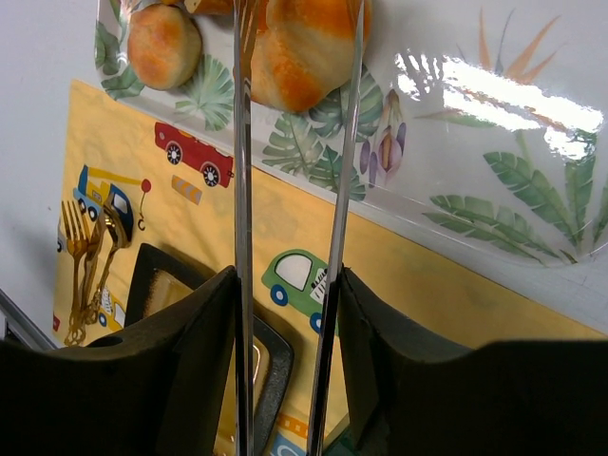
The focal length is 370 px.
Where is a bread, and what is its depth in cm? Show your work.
Location: (165, 42)
Edge pixels: (127, 47), (201, 47)
Apparent span = 201 - 127 = 74 px
Physical span ~ 6.2 cm
Distance from the camera = focal length * physical span / apparent span = 370 * 6.2 / 74 = 31.0 cm
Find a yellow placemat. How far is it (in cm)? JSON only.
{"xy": [112, 138], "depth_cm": 40.0}
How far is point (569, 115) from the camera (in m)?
0.195
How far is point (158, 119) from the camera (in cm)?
35.8
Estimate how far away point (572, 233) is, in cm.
20.3
